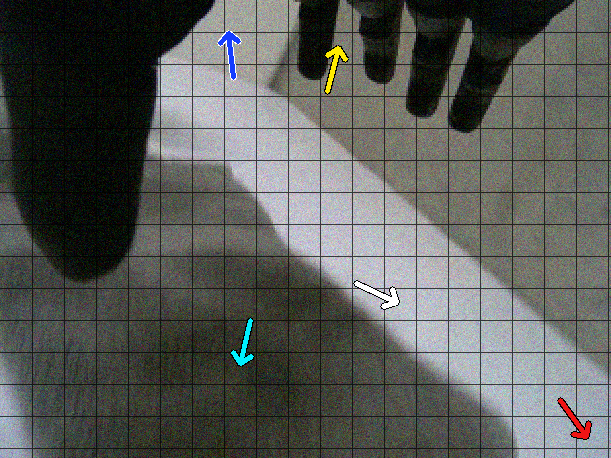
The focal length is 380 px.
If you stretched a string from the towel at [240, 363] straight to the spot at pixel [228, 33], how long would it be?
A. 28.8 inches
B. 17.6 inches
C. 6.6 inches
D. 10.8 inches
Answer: A
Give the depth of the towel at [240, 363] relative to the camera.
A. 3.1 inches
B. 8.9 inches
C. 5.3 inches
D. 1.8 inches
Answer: B
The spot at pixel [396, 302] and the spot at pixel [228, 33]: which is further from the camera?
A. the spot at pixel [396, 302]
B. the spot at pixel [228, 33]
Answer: B
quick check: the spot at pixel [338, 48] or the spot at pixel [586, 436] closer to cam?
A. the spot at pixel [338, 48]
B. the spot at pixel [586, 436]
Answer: B
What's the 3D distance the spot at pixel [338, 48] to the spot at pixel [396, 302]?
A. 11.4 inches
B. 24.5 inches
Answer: B
